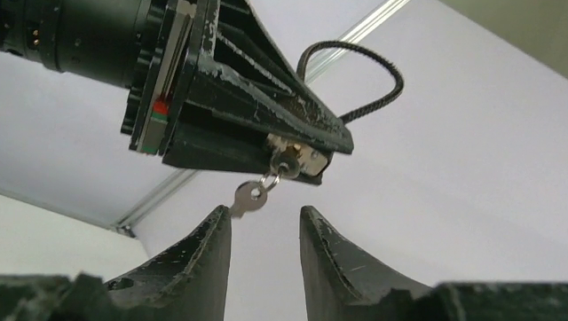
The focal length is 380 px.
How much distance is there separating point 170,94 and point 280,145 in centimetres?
5.6

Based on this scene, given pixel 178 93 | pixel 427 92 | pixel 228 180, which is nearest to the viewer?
pixel 178 93

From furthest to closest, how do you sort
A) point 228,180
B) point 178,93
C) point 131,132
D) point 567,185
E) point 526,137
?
point 228,180
point 526,137
point 567,185
point 131,132
point 178,93

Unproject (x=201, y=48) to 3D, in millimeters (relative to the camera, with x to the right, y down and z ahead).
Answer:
(-31, -43, 144)

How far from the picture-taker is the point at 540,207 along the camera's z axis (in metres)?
0.682

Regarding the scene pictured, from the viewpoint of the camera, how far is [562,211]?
670mm

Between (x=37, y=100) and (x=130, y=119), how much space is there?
582 millimetres

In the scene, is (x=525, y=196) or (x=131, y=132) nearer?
(x=131, y=132)

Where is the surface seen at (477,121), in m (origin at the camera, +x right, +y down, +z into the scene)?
(0.380, -0.078, 0.772)

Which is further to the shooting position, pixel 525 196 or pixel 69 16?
pixel 525 196

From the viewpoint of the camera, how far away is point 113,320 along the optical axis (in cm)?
4.4

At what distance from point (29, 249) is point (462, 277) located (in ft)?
2.424

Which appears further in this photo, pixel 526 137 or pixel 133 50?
pixel 526 137

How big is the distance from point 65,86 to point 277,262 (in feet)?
1.746

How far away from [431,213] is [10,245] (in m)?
0.731

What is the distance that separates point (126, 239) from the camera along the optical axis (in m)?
0.883

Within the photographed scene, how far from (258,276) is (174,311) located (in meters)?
0.781

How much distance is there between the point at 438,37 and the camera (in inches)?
34.07

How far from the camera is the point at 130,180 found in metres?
0.888

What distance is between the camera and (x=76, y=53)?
0.158 meters

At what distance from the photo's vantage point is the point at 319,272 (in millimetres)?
101

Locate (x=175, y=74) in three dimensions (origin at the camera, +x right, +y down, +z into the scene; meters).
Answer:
(-0.044, -0.035, 0.151)

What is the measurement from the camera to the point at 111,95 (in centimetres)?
70.7
